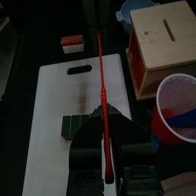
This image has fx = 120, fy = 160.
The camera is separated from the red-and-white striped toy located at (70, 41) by 41.2 centimeters.
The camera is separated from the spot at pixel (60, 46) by 45.3 centimeters.
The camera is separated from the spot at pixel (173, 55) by 25.9 centimeters.
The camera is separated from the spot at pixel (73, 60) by 41.9 centimeters.
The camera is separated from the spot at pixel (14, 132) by 32.9 centimeters.
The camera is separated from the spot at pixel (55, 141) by 31.2 centimeters.
